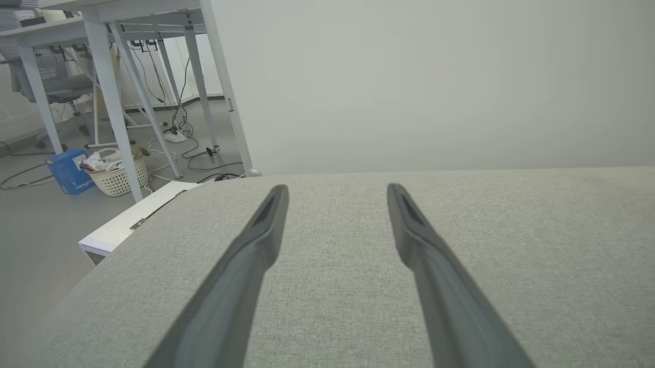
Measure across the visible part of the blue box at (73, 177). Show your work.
Real size ≈ 22.6 cm
Opposite edges: (63, 152), (80, 192)
Apparent size = √((80 - 63)² + (192 - 152)²) = 43 px
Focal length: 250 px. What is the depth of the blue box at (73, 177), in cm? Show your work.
Depth = focal length · real size / apparent size = 250 · 22.6 / 43 = 131.4 cm
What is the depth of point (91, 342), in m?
0.218
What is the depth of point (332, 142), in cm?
67.5
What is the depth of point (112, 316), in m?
0.241
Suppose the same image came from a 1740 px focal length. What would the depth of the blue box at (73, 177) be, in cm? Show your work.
Depth = focal length · real size / apparent size = 1740 · 22.6 / 43 = 914.5 cm
